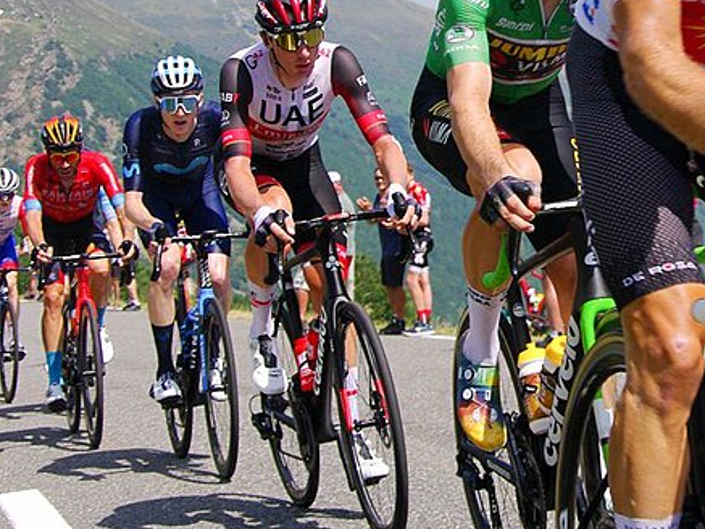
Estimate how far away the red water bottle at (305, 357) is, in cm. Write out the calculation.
Edges: (308, 327), (306, 394)
Real size ≈ 32.1 cm
Size in pixels = sqrt((308 - 306)^2 + (394 - 327)^2) = 67 px
Focal length ≈ 1340 px
Distance = focal length * real size / size in pixels = 1340 * 32.1 / 67 = 642.0 cm
